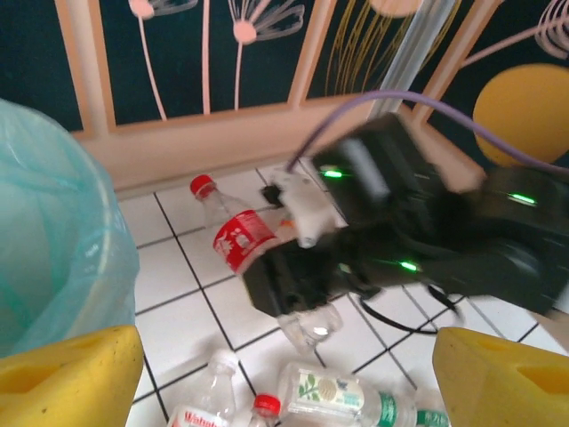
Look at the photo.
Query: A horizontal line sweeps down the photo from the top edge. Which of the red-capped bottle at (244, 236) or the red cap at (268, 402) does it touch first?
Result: the red-capped bottle
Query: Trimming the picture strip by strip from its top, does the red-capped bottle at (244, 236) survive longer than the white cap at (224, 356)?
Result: no
